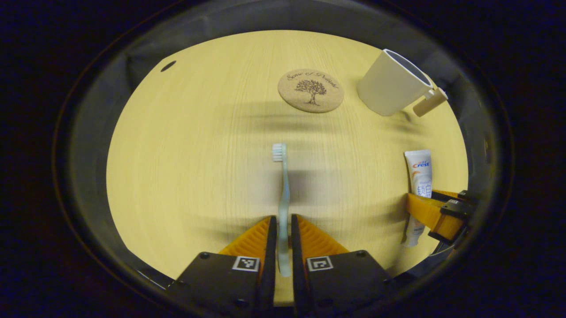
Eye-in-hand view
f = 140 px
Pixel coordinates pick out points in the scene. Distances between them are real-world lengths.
[request] Now find how far the spot at pixel column 288, row 92 is from the spot at pixel column 357, row 144.
[reply] 11.3 centimeters.
[request] Now find how far the spot at pixel column 215, row 206 is from the spot at pixel column 168, row 148.
[reply] 11.5 centimeters.
[request] Now find how far the spot at pixel column 360, row 92 is from the spot at pixel column 254, row 65.
[reply] 17.2 centimeters.
[request] closer to camera: the spot at pixel column 357, row 144 or the spot at pixel column 280, row 228?
[reply] The spot at pixel column 280, row 228.
[request] Which sits further from the lens, the spot at pixel column 215, row 206 or the spot at pixel column 360, row 92?
[reply] The spot at pixel column 360, row 92.
